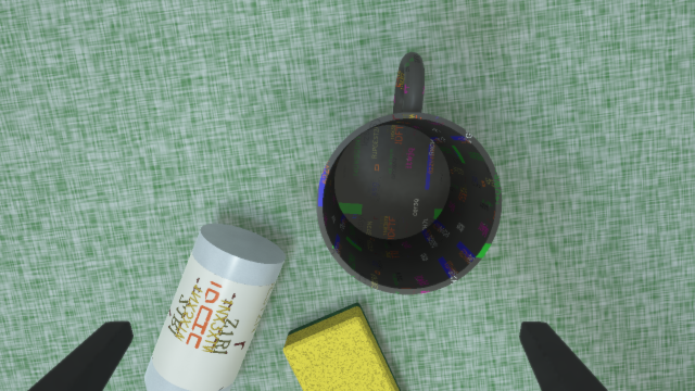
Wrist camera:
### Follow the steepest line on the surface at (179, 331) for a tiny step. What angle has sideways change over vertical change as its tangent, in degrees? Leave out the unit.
63

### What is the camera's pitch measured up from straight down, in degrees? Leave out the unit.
8

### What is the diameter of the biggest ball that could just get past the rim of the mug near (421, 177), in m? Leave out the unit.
0.084

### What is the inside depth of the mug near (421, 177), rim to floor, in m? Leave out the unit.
0.093

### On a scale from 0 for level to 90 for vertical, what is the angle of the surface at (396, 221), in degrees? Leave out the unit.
0

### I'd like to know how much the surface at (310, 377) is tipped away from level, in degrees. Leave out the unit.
0

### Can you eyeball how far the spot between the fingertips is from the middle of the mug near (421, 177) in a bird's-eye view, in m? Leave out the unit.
0.040

